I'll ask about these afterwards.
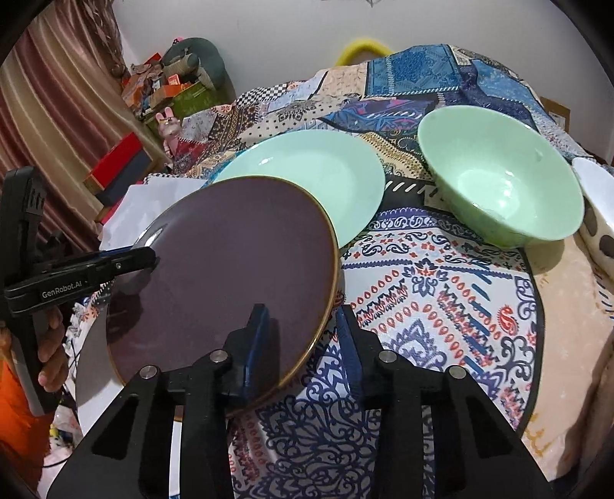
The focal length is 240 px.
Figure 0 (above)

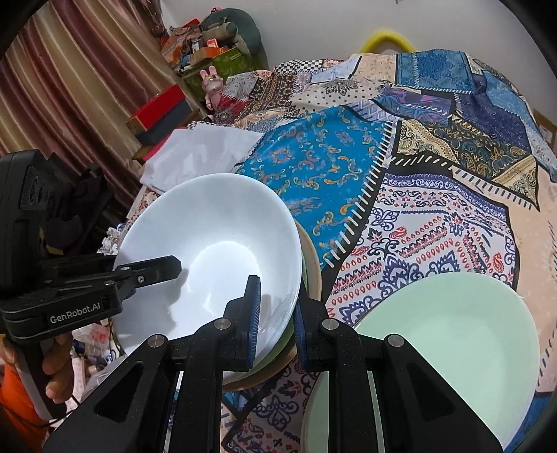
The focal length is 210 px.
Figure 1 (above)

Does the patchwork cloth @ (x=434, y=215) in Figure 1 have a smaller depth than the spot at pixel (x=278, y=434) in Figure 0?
No
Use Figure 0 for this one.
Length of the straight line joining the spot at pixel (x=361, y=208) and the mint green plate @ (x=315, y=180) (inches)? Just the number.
3
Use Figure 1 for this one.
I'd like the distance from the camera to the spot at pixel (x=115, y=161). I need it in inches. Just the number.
45
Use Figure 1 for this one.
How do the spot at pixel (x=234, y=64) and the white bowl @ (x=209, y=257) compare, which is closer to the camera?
white bowl @ (x=209, y=257)
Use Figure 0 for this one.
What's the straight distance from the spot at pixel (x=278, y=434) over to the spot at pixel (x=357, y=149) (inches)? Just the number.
10
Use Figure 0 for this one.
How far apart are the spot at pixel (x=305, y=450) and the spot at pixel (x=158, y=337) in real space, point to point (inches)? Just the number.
5
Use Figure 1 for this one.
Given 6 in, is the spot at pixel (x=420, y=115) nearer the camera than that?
No
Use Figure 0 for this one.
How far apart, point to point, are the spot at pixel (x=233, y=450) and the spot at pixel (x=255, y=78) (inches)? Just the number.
69
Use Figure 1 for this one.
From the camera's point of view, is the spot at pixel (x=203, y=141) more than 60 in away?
No
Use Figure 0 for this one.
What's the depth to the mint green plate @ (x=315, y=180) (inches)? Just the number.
9
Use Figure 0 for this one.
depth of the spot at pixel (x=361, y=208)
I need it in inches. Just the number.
7
